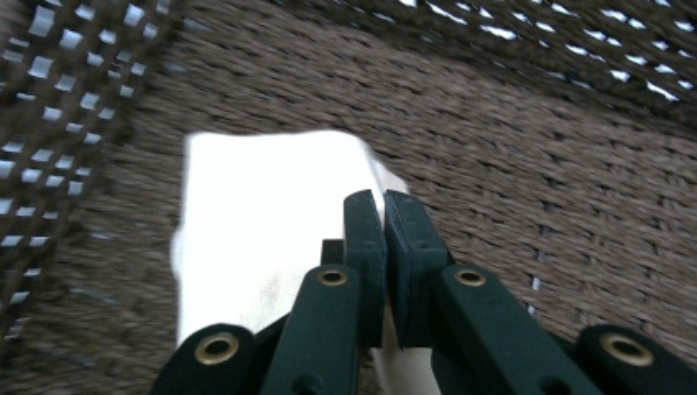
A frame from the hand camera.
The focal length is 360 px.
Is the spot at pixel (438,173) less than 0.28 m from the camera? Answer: Yes
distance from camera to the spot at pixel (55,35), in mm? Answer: Approximately 108 mm
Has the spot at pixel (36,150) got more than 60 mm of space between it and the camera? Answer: Yes
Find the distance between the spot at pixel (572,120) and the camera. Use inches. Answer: Approximately 6.4 in
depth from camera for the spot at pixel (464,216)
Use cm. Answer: Approximately 15.3 cm
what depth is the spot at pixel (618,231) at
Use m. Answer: Approximately 0.152 m
